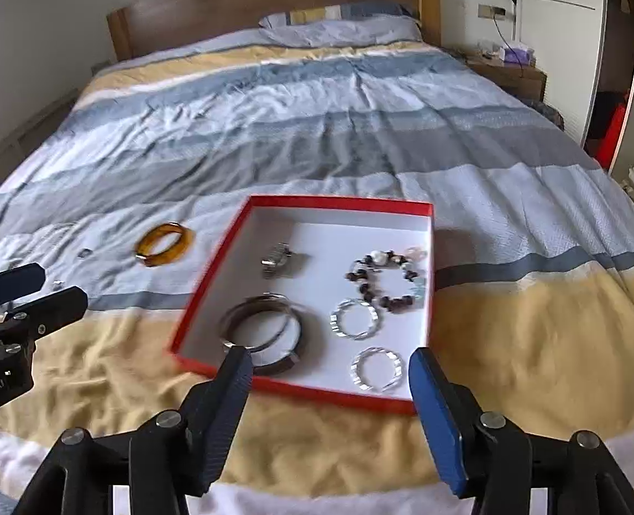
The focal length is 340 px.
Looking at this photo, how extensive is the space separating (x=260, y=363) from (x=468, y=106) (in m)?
0.64

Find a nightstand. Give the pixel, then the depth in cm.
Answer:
(511, 72), 129.6 cm

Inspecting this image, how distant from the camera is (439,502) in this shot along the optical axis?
0.562ft

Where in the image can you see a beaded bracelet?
(355, 277)

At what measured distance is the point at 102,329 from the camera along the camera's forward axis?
0.32 metres

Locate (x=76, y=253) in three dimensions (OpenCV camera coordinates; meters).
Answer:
(-0.366, -0.009, 0.424)

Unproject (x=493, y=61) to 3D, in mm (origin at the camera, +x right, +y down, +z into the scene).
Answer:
(884, -1006, 1351)

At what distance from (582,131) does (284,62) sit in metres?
1.29

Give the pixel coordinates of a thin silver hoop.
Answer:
[274,339]

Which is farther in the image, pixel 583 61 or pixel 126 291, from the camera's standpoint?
pixel 583 61

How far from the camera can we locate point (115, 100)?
1.15m

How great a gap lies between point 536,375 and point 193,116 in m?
0.87

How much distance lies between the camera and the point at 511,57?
1332 mm

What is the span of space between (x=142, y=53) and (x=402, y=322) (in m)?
2.09

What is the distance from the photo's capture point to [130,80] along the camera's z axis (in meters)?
1.24

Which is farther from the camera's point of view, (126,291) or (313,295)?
(126,291)

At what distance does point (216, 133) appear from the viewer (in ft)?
2.15

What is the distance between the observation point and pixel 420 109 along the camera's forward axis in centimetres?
62.3

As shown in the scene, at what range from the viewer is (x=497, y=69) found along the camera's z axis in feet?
4.28

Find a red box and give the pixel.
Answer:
[339,203]

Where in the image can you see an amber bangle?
(187,238)

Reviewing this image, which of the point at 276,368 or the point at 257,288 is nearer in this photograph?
the point at 276,368
